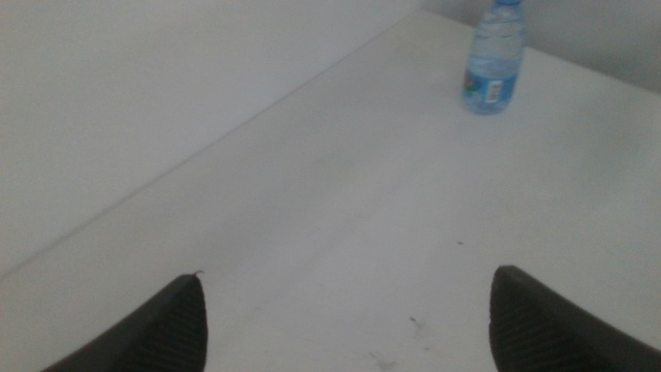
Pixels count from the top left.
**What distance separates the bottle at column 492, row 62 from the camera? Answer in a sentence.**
Relative to the camera, the bottle at column 492, row 62 sits at a depth of 55.6 centimeters.

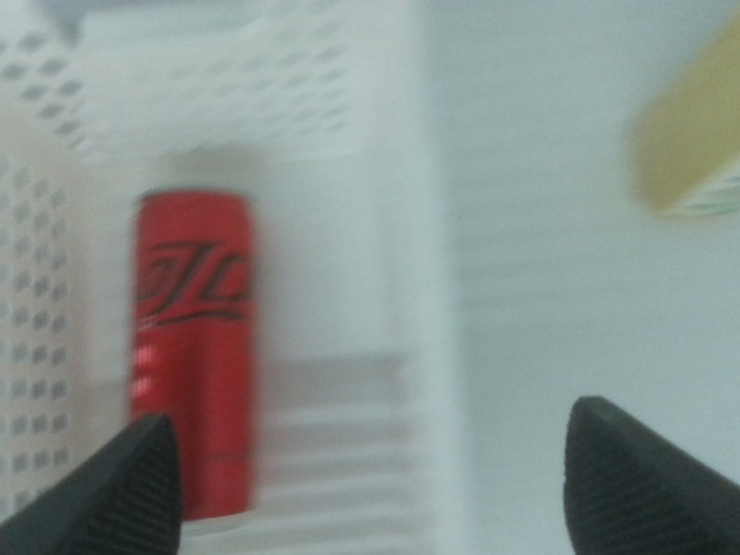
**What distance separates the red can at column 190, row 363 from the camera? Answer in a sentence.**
Relative to the camera, the red can at column 190, row 363 sits at a depth of 26.4 centimeters.

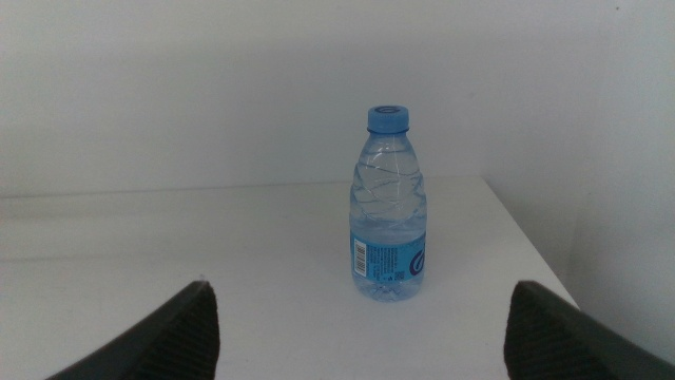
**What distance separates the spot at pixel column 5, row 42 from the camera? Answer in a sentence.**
Relative to the camera, the spot at pixel column 5, row 42 sits at a depth of 56.0 centimeters.

